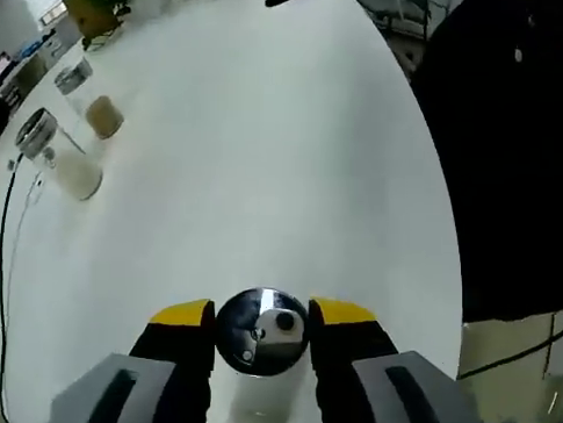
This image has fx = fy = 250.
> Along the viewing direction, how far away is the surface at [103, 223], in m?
0.220 meters
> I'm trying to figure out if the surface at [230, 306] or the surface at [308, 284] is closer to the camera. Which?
the surface at [230, 306]
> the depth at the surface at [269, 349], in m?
0.095 meters
